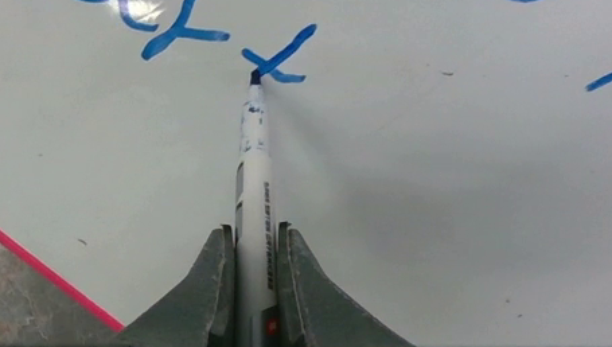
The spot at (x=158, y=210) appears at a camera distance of 9 inches.
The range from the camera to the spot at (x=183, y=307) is 4 inches.
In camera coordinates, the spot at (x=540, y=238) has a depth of 8 inches.
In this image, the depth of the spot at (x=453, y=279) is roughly 8 inches.
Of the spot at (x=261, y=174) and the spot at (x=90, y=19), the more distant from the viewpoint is the spot at (x=90, y=19).
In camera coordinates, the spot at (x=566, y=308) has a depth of 8 inches.
